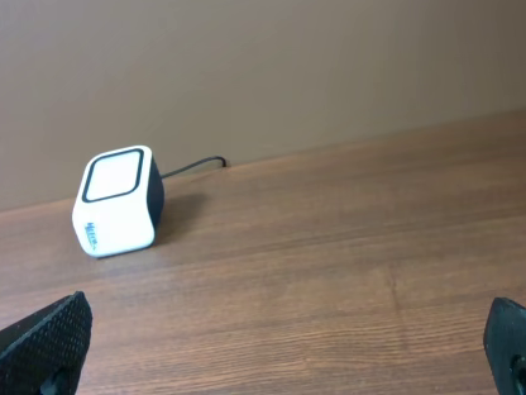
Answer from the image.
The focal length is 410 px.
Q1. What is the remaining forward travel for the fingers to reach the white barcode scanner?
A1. 33.7 cm along the approach axis.

